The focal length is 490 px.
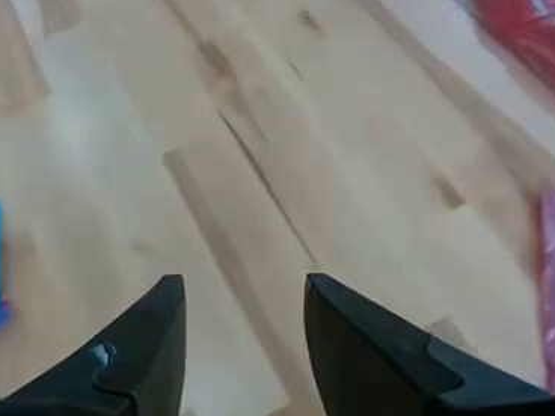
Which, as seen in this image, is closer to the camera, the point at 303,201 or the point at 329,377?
the point at 329,377

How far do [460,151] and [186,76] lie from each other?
0.169 metres

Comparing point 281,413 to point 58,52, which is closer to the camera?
point 281,413

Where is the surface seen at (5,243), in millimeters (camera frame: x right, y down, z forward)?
(-156, 20, 263)

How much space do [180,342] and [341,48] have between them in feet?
0.881

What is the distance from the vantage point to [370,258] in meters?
0.261

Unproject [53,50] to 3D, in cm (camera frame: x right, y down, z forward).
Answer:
(-15.4, -10.9, 32.2)

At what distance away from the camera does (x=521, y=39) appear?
1.022ft

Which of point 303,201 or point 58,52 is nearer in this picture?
point 303,201

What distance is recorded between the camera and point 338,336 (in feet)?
0.290

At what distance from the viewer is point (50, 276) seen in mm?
256

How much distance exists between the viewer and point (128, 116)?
29.8 centimetres

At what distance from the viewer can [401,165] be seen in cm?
28.4

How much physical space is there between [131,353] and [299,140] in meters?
0.235

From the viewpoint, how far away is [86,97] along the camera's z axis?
1.001 feet

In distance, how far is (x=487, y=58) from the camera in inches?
12.34

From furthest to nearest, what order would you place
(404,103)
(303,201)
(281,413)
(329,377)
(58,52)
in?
1. (58,52)
2. (404,103)
3. (303,201)
4. (281,413)
5. (329,377)

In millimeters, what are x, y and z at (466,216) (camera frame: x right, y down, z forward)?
(97, 4, 271)

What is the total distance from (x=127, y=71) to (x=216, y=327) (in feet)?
0.582

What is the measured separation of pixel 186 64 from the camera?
12.39 inches

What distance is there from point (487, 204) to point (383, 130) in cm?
6.8

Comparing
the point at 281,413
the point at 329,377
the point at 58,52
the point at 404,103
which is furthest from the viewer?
the point at 58,52
